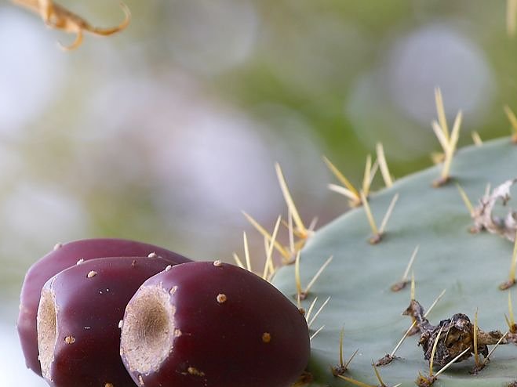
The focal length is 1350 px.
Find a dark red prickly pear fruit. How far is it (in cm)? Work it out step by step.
Location: (212, 339)
Endpoints: (122, 328), (307, 350)
Size in pixels = sqrt((307 - 122)^2 + (350 - 328)^2) = 186 px
Real size: about 5.5 cm
Depth = focal length * real size / size in pixels = 1350 * 5.5 / 186 = 39.9 cm
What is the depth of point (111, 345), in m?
0.409
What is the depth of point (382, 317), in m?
0.499
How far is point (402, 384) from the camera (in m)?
0.437
